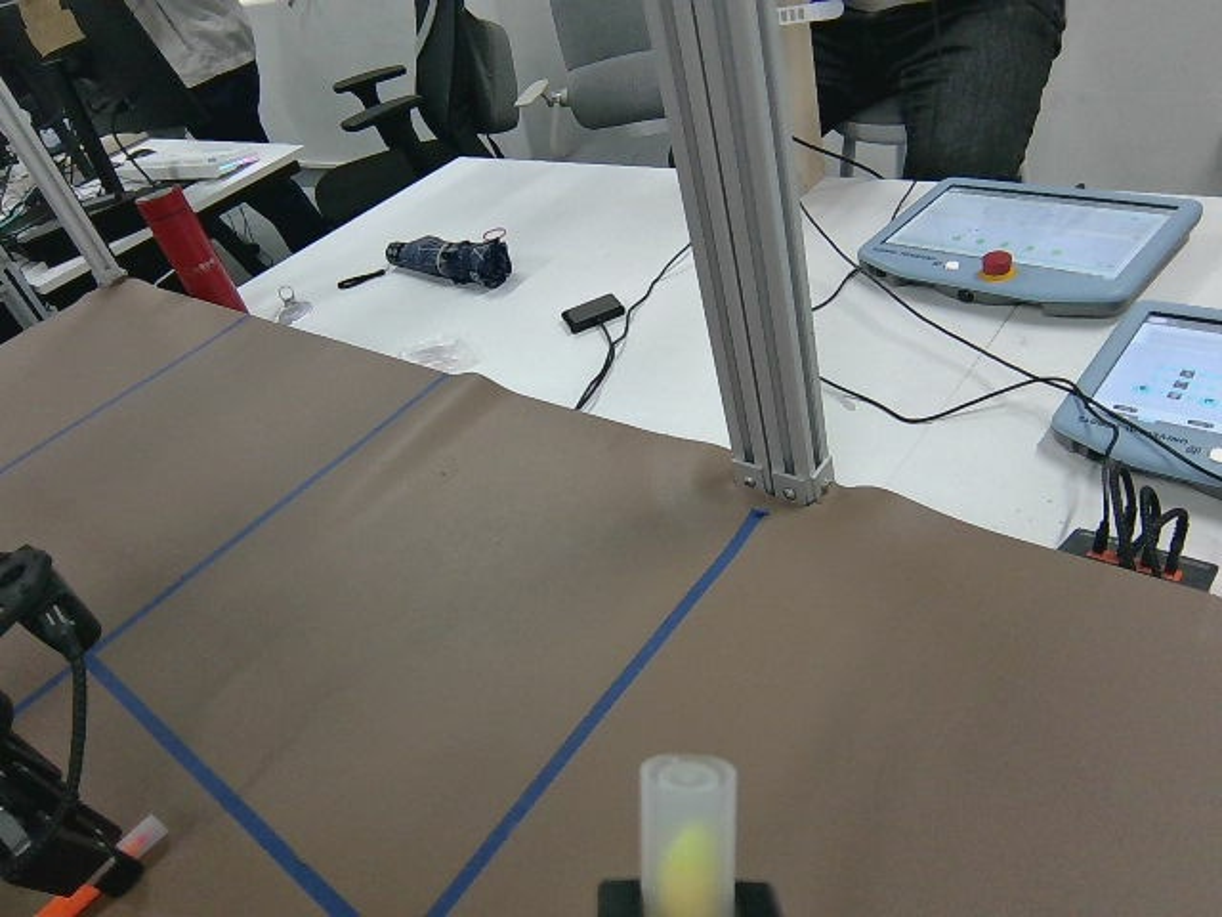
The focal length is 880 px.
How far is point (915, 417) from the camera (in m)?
0.83
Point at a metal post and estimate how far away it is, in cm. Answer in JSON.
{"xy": [718, 46], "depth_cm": 43.8}
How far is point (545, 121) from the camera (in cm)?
267.6
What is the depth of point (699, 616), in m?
0.56
